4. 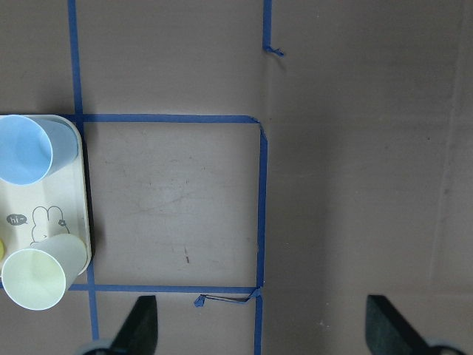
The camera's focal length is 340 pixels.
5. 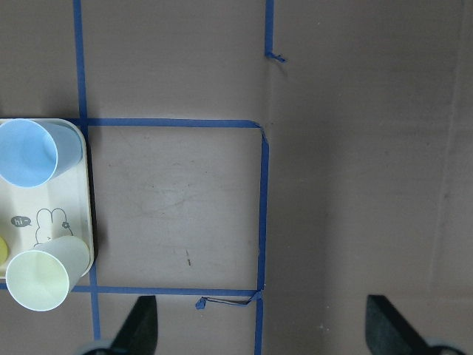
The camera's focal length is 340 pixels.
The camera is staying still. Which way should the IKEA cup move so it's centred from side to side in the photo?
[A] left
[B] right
[B] right
